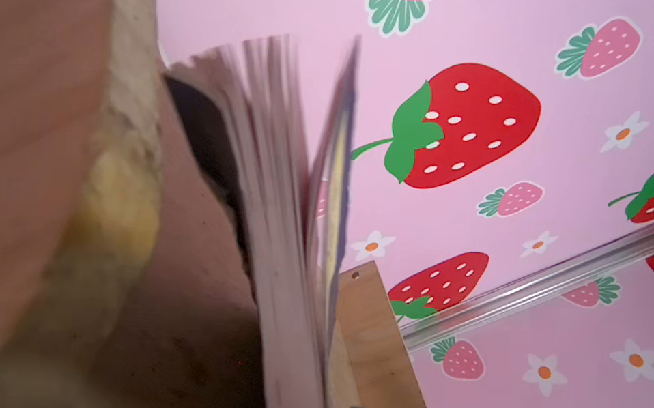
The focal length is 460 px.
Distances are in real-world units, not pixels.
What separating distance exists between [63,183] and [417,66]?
0.419 metres

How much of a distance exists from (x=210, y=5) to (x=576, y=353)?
746 mm

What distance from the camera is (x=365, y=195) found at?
0.561 meters

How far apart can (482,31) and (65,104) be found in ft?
1.415

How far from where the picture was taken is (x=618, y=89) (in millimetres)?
536

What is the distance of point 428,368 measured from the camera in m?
0.833

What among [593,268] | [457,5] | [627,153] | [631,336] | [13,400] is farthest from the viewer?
[593,268]

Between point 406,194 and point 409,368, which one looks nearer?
point 409,368

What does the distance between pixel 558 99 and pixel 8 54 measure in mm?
554

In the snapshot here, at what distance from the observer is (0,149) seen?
66 millimetres

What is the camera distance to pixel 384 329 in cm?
43.1

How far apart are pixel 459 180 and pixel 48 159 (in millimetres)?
561

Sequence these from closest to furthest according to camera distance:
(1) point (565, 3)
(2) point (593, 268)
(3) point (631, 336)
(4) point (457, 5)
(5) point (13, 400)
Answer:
(5) point (13, 400), (4) point (457, 5), (1) point (565, 3), (3) point (631, 336), (2) point (593, 268)

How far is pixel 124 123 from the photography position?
0.216 feet

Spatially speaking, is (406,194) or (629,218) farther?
(629,218)

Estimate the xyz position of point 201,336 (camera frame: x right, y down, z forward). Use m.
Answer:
(-0.048, 0.046, 0.175)

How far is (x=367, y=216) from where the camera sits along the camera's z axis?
592mm

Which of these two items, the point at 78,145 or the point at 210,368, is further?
the point at 210,368

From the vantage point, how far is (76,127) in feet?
0.204

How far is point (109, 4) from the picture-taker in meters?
0.077

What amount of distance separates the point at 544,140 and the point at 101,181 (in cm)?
59.4

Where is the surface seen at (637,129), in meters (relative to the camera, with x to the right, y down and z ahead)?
(0.402, -0.091, 0.600)

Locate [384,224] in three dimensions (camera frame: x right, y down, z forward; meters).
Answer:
(0.074, 0.025, 0.614)
